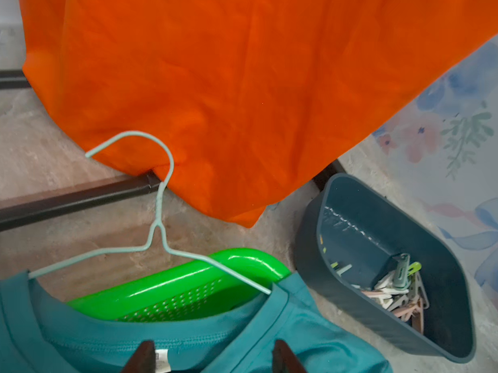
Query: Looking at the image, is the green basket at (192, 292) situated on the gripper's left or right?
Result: left
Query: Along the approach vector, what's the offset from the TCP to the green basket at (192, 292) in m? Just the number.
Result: 0.100
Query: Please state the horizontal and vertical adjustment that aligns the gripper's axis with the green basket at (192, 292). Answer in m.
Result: left by 0.018, down by 0.075
